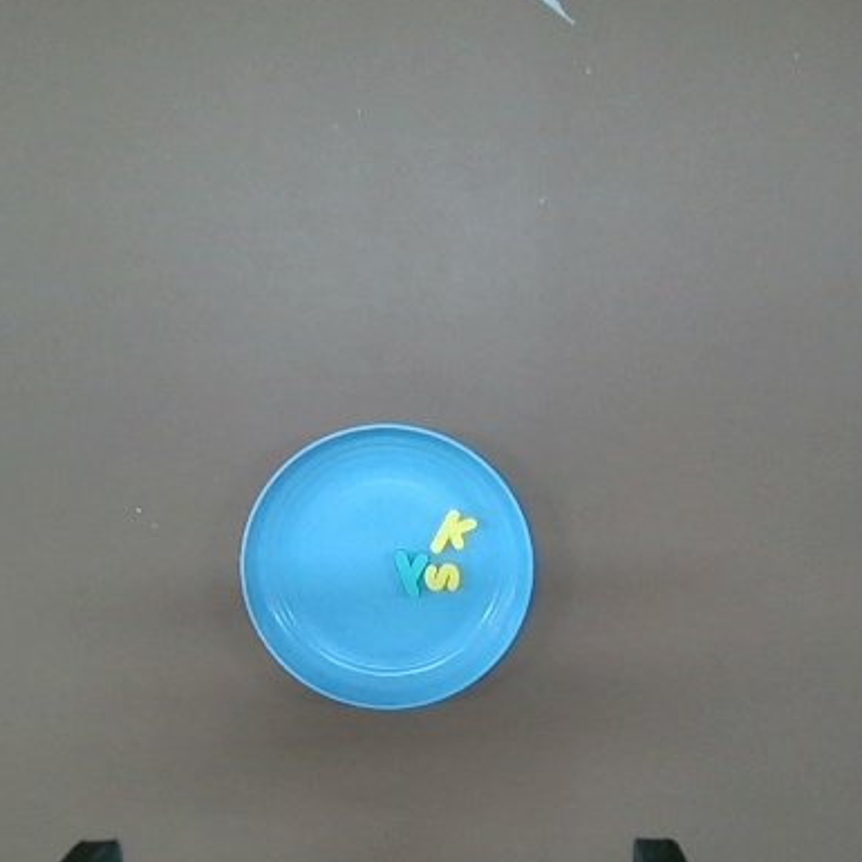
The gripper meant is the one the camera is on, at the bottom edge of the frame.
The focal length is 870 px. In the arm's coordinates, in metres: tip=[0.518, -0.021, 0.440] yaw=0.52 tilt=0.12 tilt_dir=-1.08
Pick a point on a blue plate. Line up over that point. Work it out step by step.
Blue plate: at (386, 565)
Spot straight below the gripper: (421, 489)
Error right in the picture ≈ -0.026 m
Error up in the picture ≈ -0.053 m
Picture right, in the arm's axes = (cos(yaw), sin(yaw)) = (cos(0.52), sin(0.52)) = (0.868, 0.497)
Picture up, in the arm's axes = (-sin(yaw), cos(yaw)) = (-0.497, 0.868)
Move = error right · picture right + error up · picture up = -0.026 · (0.868, 0.497) + (-0.053) · (-0.497, 0.868) = (0.004, -0.059) m
New position = tip + move = (0.518, -0.021) + (0.004, -0.059) = (0.522, -0.080) m
Length of the move = √(0.004² + (-0.059)²) = 0.059 m
Already lined up (within 0.02 m)? 0.059 ≥ 0.02, so no
